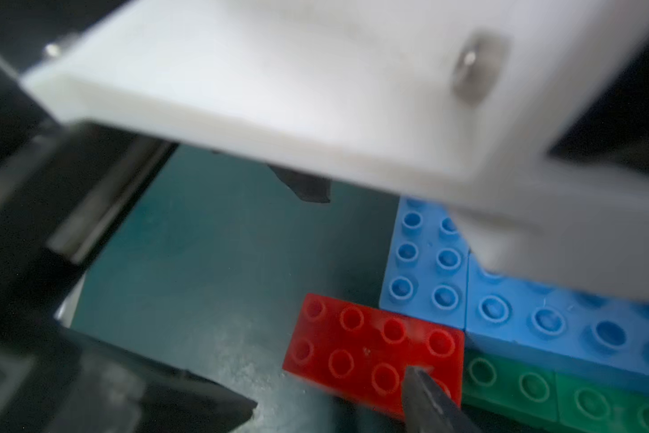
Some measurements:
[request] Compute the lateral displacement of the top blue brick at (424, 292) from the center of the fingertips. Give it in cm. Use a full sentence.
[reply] Taken left-right from the claw, the top blue brick at (424, 292) is located 5.6 cm right.
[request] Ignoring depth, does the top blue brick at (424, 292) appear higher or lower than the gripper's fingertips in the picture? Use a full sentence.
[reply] In the picture, the top blue brick at (424, 292) appears higher than the gripper's fingertips.
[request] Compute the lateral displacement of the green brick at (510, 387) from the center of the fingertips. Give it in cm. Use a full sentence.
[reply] Taken left-right from the claw, the green brick at (510, 387) is located 8.3 cm right.
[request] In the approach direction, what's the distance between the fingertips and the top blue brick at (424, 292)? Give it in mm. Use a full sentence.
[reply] Along where the gripper points, the separation between its tips and the top blue brick at (424, 292) is 45 mm.
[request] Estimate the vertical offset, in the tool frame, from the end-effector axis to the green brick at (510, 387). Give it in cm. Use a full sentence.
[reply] The gripper's vertical error to the green brick at (510, 387), expressed in its own frame, is 2.1 cm down.
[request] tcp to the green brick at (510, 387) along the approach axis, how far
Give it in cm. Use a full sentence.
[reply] The remaining forward travel before the fingers are even with the green brick at (510, 387) is 1.7 cm.
